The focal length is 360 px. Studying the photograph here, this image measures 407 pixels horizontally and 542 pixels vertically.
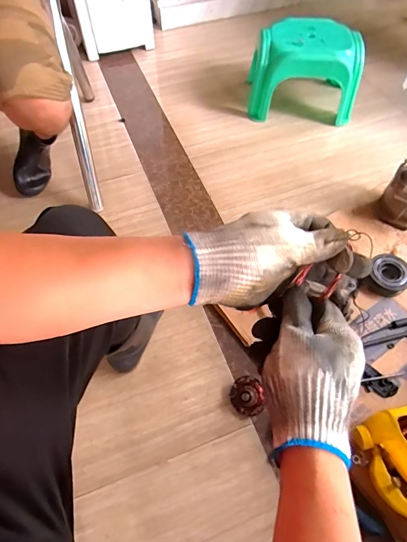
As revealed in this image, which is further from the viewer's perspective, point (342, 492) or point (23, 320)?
point (23, 320)

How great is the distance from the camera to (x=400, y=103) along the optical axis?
1398 millimetres

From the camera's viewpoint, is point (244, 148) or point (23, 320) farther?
point (244, 148)

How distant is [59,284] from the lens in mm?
289

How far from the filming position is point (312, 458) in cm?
23.8

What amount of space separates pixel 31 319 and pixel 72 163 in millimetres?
1086

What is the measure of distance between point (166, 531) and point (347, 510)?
1.813ft

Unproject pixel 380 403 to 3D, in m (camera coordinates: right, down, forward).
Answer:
(0.365, 0.275, 0.751)

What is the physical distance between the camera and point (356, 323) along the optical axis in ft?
2.826

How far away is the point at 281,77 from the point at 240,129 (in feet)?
0.694

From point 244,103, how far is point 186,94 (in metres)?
0.230

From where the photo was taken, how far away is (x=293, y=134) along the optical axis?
51.38 inches

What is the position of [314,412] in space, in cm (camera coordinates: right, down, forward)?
(7.6, 9.7, 24.9)

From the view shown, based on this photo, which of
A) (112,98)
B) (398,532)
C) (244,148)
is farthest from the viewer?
(112,98)

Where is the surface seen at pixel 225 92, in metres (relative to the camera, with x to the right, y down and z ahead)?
(0.085, -0.696, 1.417)

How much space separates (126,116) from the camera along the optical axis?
1.323 meters

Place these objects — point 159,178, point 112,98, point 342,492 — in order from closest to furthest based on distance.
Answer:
point 342,492 → point 159,178 → point 112,98

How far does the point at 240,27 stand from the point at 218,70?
1.375 ft

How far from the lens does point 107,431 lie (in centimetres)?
74.2

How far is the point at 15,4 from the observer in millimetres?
636

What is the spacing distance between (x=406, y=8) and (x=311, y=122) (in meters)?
1.355

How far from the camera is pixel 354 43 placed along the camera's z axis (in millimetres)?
1184

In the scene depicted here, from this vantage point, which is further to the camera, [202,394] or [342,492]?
[202,394]
